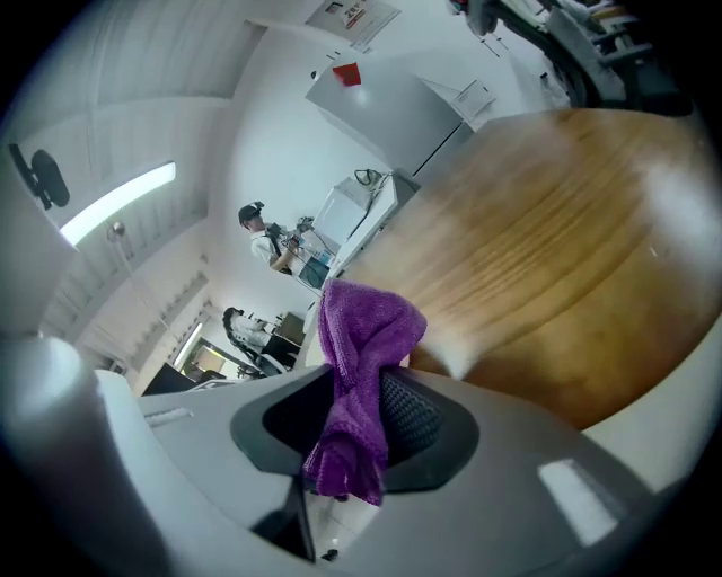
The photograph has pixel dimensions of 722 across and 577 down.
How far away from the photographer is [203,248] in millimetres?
2389

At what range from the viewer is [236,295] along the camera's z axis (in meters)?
3.027

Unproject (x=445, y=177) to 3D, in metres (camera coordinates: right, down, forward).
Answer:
(0.220, -0.278, 0.372)

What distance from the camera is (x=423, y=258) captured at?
0.274 meters

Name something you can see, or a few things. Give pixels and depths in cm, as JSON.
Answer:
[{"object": "cloth", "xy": [361, 333], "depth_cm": 10.4}]

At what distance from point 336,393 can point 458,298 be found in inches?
6.08

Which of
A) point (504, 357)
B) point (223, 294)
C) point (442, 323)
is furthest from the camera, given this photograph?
point (223, 294)

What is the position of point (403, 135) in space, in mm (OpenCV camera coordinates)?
(256, -885, 806)

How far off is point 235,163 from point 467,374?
2.586 meters

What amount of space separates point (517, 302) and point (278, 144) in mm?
2158

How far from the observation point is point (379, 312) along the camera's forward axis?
0.107 metres

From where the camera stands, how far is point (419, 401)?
0.063 meters

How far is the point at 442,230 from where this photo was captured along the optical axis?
26.6 cm

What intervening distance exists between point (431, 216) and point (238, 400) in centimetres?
38.9

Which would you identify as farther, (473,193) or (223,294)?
(223,294)

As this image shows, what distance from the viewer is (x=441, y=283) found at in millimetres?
207

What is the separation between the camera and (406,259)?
0.324 meters

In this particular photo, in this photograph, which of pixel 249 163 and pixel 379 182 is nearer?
pixel 379 182
